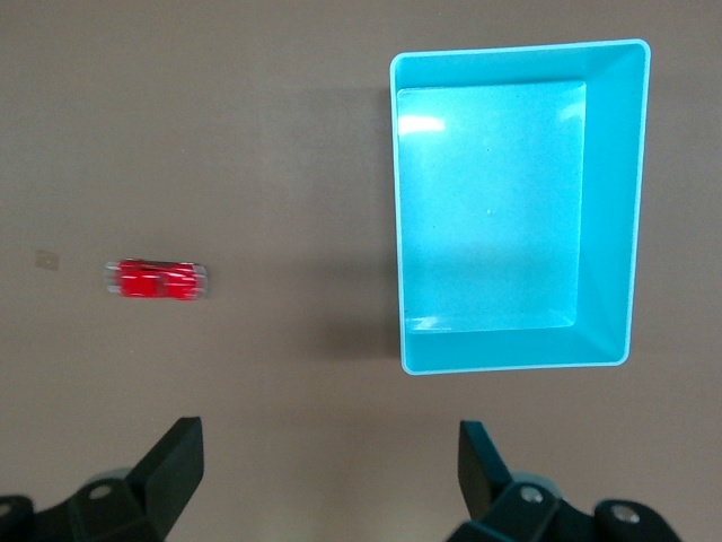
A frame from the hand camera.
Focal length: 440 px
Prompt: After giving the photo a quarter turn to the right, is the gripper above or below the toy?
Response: below

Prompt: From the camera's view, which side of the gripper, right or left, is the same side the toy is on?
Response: left

